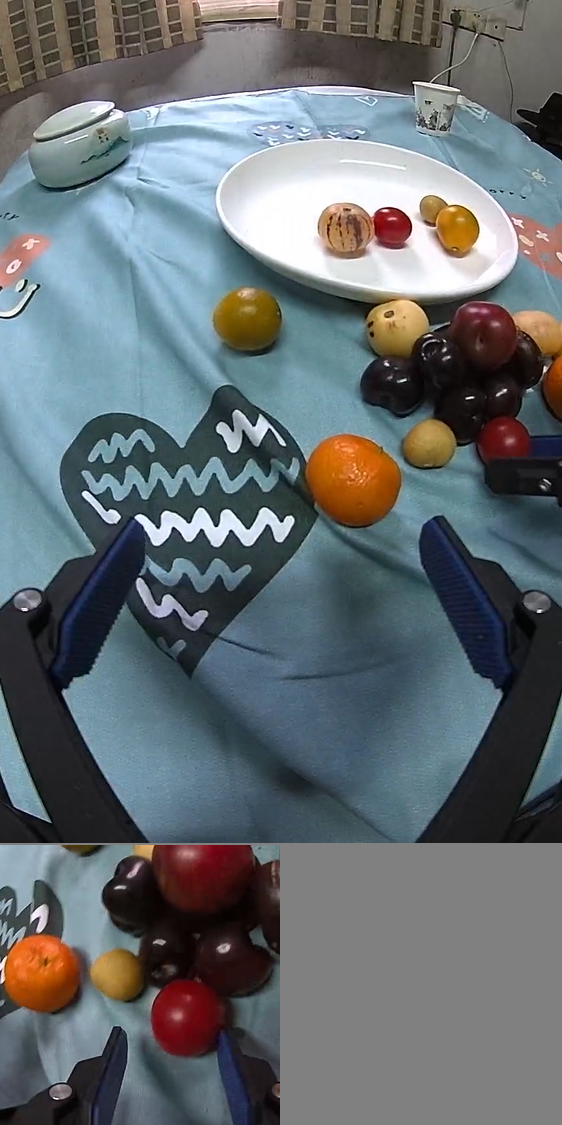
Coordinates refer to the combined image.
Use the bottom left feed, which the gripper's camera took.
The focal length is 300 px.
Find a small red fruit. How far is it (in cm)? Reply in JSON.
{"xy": [187, 1017], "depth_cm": 11.1}
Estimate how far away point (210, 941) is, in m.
0.119
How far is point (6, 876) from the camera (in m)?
0.257
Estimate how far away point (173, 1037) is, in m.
0.113
